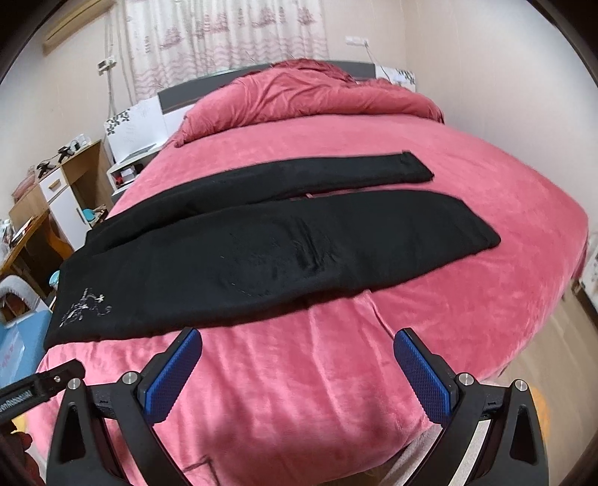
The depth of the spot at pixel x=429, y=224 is 0.299 metres.
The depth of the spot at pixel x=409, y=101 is 1.061 metres.
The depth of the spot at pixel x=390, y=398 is 0.165 metres.
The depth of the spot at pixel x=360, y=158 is 0.471 metres.
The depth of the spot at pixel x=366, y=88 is 1.036 metres.
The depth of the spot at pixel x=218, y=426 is 0.158 metres.
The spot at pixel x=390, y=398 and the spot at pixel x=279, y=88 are 1.354 metres apart.
